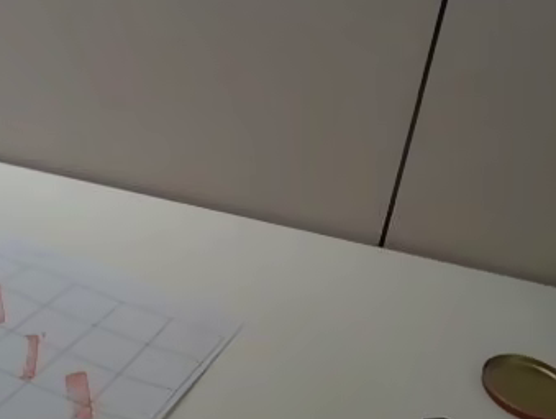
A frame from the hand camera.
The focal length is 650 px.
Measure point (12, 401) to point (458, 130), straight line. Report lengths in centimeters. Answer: Roughly 36.9cm.
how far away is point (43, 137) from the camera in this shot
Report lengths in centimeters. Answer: Roughly 58.8cm.
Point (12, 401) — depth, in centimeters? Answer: Roughly 33.5cm.
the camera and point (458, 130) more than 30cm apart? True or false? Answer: True.
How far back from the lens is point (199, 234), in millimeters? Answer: Roughly 516mm.
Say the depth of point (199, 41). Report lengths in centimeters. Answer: Roughly 52.5cm.
